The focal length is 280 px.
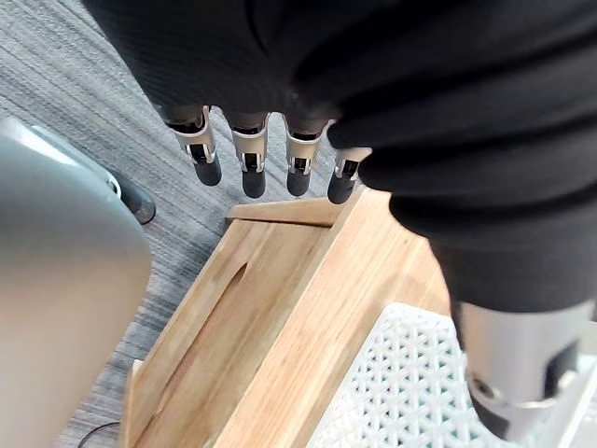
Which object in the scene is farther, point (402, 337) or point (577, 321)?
point (402, 337)

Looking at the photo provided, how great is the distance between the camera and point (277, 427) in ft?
0.650

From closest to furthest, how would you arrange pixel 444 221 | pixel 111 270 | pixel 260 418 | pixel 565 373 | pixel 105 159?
1. pixel 444 221
2. pixel 565 373
3. pixel 111 270
4. pixel 260 418
5. pixel 105 159

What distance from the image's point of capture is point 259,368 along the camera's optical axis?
7.75 inches

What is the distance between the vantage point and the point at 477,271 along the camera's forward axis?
6.8 cm

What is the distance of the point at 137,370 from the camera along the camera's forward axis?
54.2cm

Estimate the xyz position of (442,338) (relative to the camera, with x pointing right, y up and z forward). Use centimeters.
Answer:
(9.5, -7.2, 19.4)

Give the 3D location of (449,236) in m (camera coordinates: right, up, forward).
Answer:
(0.032, 0.000, 0.062)

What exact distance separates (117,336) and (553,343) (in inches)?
6.61

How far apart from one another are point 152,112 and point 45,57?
0.166m

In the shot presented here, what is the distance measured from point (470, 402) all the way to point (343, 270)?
4.17 inches

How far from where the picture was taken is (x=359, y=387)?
0.684 feet

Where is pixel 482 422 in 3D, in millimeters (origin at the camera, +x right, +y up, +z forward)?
(73, -77, 115)

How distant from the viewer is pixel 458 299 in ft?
0.259

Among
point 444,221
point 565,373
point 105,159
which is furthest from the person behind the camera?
point 105,159

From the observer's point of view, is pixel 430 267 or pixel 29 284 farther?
pixel 430 267

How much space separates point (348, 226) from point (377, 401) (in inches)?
4.85

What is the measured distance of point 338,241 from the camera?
20.4 centimetres

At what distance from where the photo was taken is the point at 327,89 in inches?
2.09

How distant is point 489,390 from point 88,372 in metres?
0.165

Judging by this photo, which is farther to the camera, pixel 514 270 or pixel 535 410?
pixel 535 410

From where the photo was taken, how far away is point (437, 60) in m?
0.040

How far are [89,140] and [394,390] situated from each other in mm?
583
